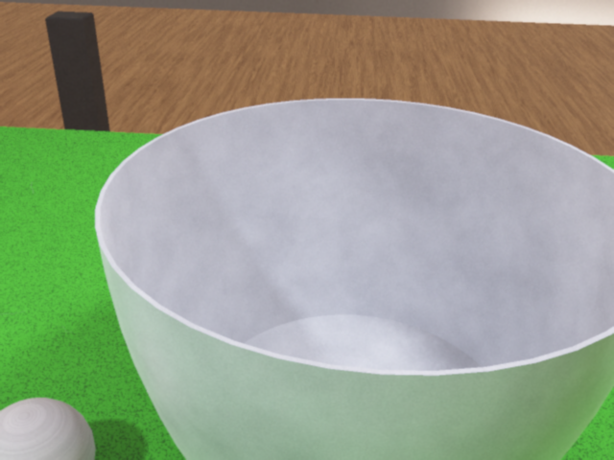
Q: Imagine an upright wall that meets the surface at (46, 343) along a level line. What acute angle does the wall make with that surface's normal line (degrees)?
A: 0 degrees
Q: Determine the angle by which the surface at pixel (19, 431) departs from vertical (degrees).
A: 72 degrees
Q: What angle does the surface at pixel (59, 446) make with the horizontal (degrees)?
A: 49 degrees
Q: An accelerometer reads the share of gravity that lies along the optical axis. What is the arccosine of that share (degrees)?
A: 60 degrees
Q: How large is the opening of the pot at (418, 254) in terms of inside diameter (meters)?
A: 0.253 meters
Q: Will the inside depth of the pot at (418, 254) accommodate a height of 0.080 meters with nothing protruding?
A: yes
